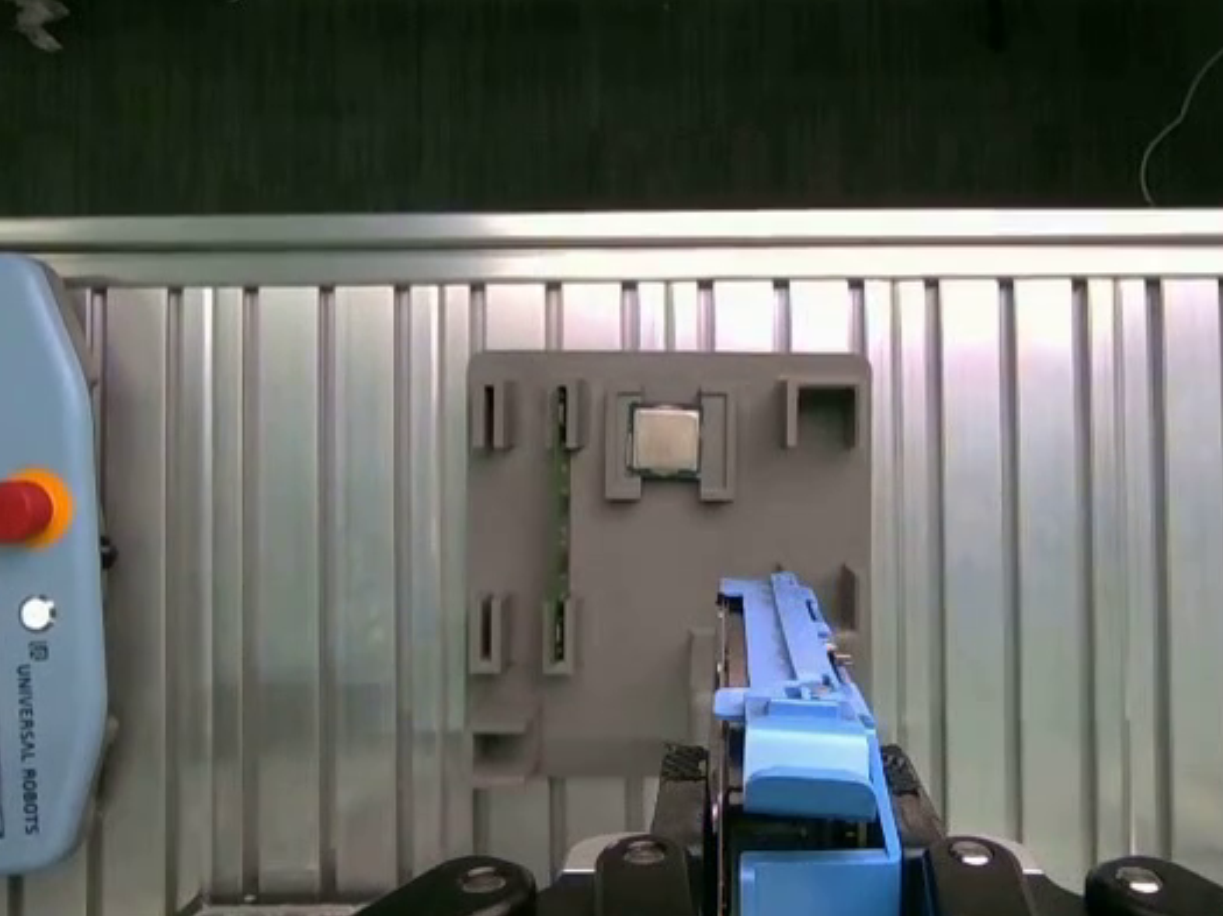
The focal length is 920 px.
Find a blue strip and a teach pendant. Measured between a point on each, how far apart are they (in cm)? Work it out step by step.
Blue strip: pixel (786, 700), depth ~ 13.7 cm
Teach pendant: pixel (36, 572), depth ~ 42.9 cm
Difference across the image ~ 33.9 cm
Depth difference = 42.9 - 13.7 = 29.2 cm
Total distance = sqrt(difference across the image**2 + depth difference**2) = sqrt(33.9**2 + 29.2**2) = 44.7 cm
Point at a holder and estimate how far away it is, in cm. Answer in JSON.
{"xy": [667, 572], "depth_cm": 46.9}
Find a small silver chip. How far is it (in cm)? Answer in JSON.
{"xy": [667, 437], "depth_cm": 45.8}
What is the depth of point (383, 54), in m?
1.283
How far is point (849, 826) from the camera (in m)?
0.123
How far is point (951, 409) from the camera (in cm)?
48.3
